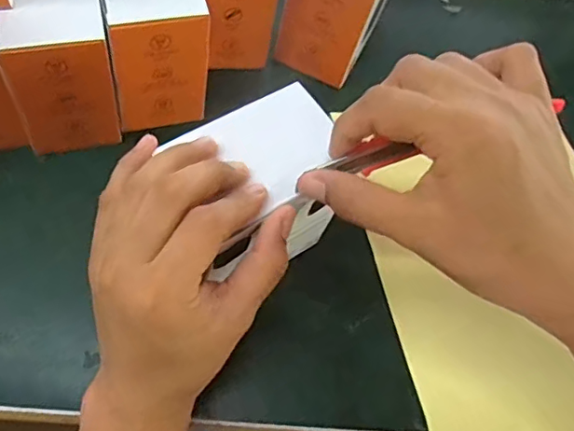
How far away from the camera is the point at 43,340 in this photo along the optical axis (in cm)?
33.3

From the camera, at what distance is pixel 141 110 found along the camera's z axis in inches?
15.29

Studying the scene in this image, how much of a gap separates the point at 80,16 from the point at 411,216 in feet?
0.735

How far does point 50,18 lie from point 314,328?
0.257m

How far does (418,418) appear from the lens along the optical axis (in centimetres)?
35.8

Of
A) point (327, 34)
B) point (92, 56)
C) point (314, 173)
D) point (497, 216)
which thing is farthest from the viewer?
point (327, 34)

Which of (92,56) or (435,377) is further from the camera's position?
(435,377)

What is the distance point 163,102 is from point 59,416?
0.221m

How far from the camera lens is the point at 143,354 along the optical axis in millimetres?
250

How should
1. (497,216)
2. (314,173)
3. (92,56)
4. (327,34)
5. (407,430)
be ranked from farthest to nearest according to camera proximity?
(327,34) > (407,430) > (92,56) > (314,173) > (497,216)

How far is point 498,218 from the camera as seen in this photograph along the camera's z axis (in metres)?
0.240

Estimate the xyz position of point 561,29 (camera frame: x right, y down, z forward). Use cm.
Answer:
(25.8, -17.8, 54.5)

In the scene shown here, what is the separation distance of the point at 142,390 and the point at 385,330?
0.578 feet

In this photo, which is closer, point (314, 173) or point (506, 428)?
point (314, 173)

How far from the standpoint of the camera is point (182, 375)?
0.876ft

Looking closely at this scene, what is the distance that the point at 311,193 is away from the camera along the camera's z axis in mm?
278

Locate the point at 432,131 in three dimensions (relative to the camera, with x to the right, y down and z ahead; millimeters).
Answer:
(60, -36, 237)

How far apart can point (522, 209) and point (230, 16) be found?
0.854 ft

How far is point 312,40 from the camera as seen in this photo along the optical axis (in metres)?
0.430

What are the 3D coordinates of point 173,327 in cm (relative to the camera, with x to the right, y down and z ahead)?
(-5.1, 5.0, 24.2)

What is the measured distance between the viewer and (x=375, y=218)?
0.260 m

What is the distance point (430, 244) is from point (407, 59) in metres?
0.090

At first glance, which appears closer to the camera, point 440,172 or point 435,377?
point 440,172
